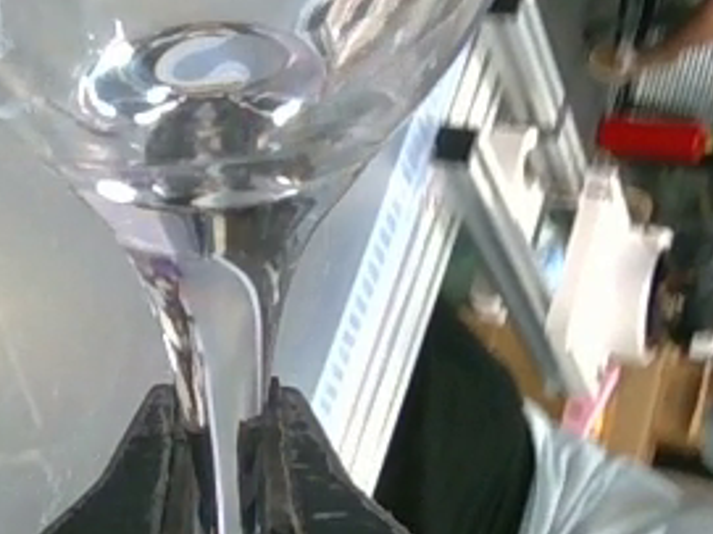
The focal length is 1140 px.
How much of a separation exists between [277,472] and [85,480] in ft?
1.207

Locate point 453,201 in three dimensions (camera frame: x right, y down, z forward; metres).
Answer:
(0.061, -0.043, 0.758)

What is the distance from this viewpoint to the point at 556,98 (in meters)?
0.857

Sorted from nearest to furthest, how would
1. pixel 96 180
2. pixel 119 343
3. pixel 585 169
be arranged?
pixel 96 180
pixel 119 343
pixel 585 169

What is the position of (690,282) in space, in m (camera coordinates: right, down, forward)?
(0.266, 0.012, 0.949)

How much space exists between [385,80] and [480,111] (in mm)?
711

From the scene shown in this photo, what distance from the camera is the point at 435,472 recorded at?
1.024 meters

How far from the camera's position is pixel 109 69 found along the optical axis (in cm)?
9.5

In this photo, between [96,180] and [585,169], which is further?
[585,169]

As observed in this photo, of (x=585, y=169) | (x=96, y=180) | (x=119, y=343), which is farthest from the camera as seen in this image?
(x=585, y=169)

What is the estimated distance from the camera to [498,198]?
2.560 ft

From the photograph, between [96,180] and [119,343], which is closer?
[96,180]

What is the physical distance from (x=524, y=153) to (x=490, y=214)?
7.8 cm

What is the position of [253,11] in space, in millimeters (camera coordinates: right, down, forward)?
(-9, -21, 94)

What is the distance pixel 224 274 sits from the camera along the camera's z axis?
0.349ft

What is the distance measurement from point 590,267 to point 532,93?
0.580 ft

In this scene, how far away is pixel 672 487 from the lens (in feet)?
3.799

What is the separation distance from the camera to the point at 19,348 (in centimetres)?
40.4

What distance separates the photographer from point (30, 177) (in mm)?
397

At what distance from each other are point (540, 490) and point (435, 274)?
0.409m

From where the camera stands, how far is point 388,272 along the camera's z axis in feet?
2.275

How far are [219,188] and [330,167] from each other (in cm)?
1.0
